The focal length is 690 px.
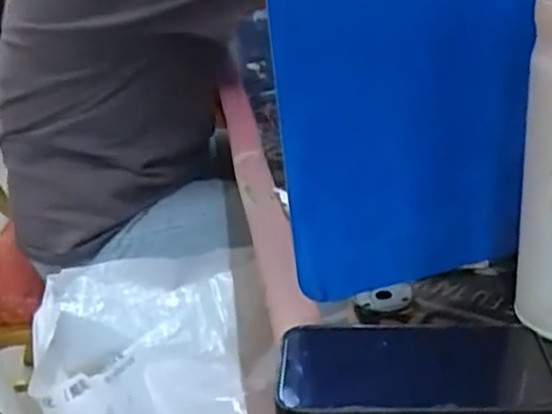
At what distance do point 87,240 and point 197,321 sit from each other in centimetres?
19.2

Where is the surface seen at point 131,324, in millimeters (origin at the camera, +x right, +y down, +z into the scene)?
(-189, 154, 924)

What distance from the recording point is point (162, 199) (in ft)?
3.149

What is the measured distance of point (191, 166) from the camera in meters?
0.969

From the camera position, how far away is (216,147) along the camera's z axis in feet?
3.199

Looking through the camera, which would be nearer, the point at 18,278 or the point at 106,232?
the point at 106,232

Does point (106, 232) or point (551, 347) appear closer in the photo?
point (551, 347)

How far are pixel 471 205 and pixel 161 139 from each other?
1.860 ft

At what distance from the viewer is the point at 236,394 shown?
2.689 ft

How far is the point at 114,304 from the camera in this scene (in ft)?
3.042

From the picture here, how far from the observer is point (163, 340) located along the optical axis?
85.5cm

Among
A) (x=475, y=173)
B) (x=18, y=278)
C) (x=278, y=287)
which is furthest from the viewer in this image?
(x=18, y=278)

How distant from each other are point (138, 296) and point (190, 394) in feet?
0.568

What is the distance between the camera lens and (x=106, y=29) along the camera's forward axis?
797 mm

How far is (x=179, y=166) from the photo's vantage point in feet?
3.152

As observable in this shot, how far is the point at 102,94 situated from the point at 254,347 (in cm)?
35.4

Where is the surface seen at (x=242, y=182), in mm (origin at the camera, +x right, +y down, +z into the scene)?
(-30, -22, 638)

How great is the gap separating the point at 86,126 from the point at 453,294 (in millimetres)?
567

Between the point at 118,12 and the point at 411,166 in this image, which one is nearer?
the point at 411,166

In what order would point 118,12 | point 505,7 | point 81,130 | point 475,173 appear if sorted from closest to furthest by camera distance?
point 505,7 < point 475,173 < point 118,12 < point 81,130

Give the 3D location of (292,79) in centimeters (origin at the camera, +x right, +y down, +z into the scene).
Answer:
(0.9, -6.8, 37.3)

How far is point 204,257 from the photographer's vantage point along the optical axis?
92.7 cm

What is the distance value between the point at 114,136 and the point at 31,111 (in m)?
0.110
